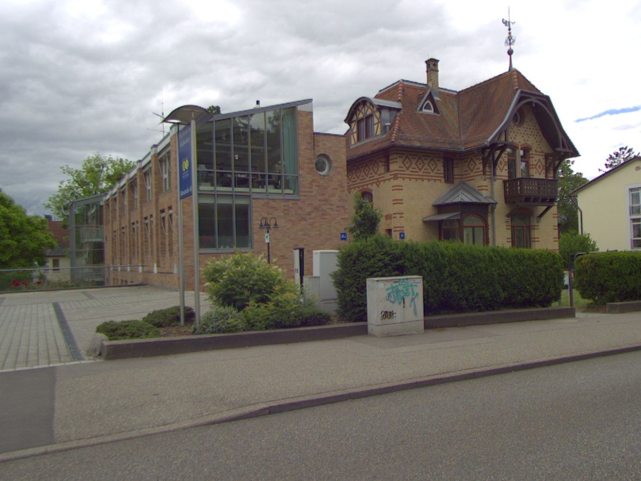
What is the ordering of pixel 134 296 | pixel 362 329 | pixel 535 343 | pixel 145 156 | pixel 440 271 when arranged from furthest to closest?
pixel 145 156 → pixel 134 296 → pixel 440 271 → pixel 362 329 → pixel 535 343

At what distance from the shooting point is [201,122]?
9.15 meters

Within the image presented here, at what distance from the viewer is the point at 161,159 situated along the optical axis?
2153 cm

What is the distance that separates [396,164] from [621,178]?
34.3m

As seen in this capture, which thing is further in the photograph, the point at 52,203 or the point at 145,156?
the point at 52,203

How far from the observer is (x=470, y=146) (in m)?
23.9

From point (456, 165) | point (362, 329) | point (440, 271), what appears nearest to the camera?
point (362, 329)

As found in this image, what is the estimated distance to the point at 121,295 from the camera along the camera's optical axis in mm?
15870

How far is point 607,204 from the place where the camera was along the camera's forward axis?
158ft

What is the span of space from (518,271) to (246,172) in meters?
11.5

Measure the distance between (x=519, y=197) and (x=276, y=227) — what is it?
1239 cm

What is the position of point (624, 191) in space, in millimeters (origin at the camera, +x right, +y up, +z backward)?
(28793, 4498, -46505)

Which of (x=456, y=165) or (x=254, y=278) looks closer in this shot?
(x=254, y=278)

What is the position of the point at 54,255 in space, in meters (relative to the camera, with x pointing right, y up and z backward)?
(-37.29, -2.03, -69.76)

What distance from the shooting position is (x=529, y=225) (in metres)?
26.2

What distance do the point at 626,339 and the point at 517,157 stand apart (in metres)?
18.3

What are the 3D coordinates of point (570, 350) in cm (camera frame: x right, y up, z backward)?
(405, -170, -795)

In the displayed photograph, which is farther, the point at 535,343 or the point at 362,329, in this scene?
the point at 362,329

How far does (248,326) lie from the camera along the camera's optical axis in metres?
8.79

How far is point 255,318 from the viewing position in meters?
8.88

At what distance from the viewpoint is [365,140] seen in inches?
1001

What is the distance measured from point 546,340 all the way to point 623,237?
4521 cm

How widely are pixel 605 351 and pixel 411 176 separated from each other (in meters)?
16.4
